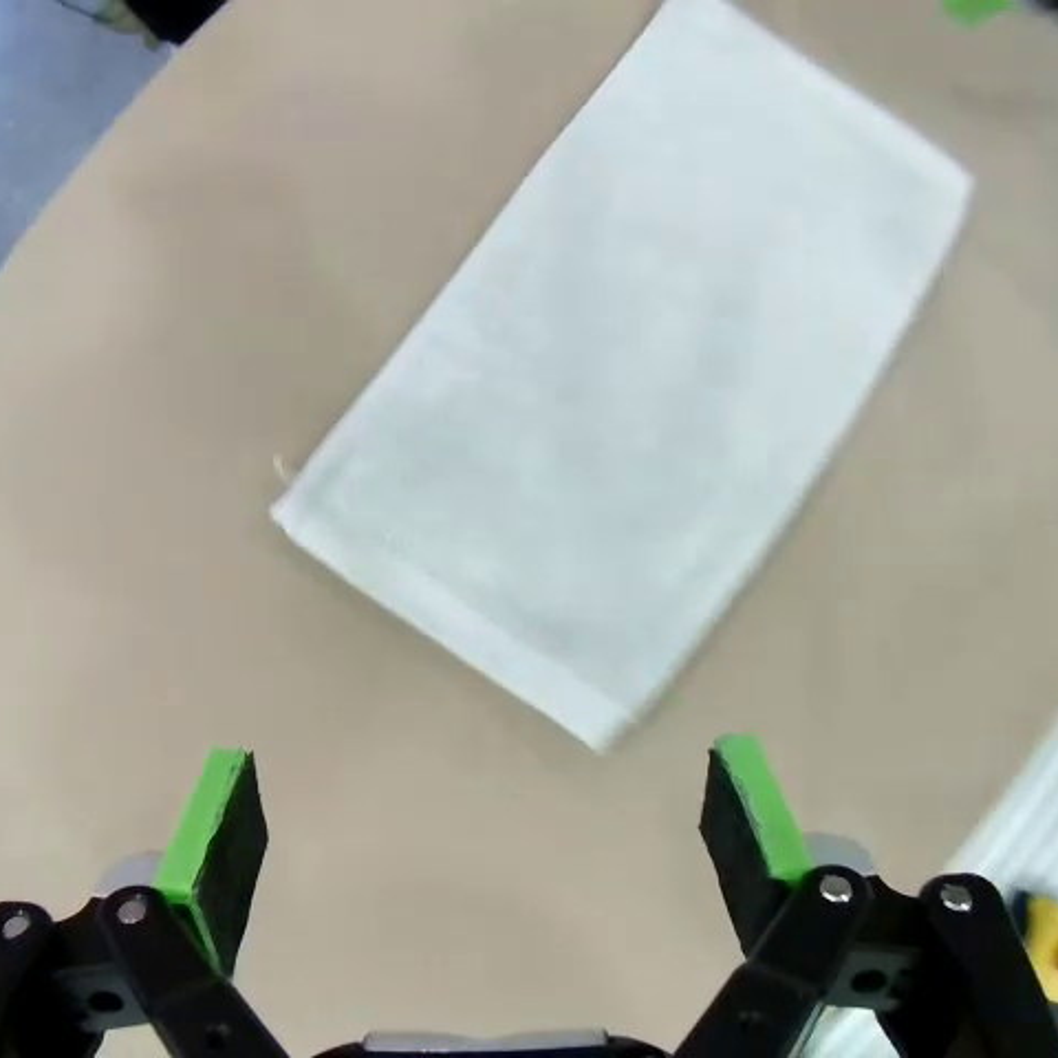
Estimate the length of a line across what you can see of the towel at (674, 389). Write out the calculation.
Actual size ≈ 18.7 cm
Endpoints: (480, 243), (806, 488)
Apparent size = √((806 − 480)² + (488 − 243)²) = 408 px
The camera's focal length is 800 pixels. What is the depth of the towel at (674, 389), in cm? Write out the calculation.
Distance = focal length × actual size ÷ apparent size = 800 × 18.7 ÷ 408 = 36.7 cm
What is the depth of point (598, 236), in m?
0.34
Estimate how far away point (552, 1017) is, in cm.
36.7
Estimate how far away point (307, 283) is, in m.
0.34
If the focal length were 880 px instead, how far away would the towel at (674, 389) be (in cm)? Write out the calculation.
Distance = focal length × actual size ÷ apparent size = 880 × 18.7 ÷ 408 = 40.3 cm
